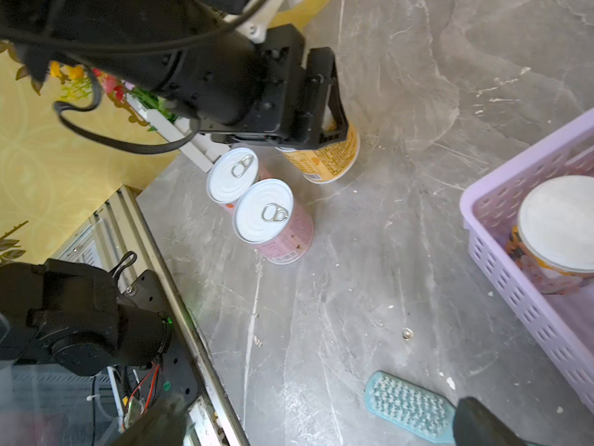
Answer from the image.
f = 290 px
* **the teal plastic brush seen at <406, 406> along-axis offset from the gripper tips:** 10.2 cm
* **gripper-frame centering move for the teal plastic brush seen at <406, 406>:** right: 7.9 cm, down: 13.6 cm
